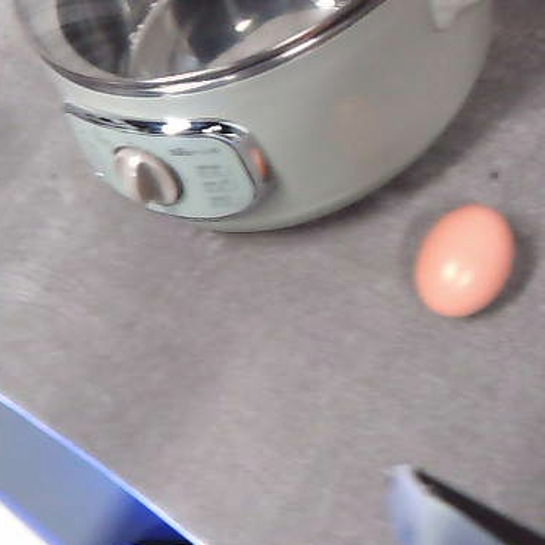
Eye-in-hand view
If you sort the lid and the egg @ (x=467, y=250) by negative x ascending, which is at index 0, the lid or the egg @ (x=467, y=250)? Format: JSON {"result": "the egg"}
Were the photo reflected across its vertical midline, where would the lid end up, left or right? Format: JSON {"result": "right"}
If the egg @ (x=467, y=250) were pushed a little toward the left edge of the frame, would it get farther from the centre? Format: JSON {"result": "no"}
